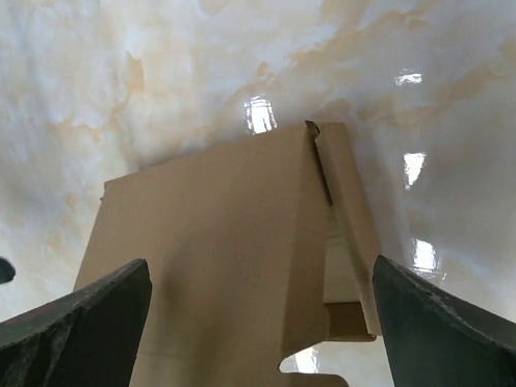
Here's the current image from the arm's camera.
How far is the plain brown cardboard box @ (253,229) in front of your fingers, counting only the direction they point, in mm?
~6 mm.
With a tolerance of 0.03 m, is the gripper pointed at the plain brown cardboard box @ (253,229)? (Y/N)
Y.
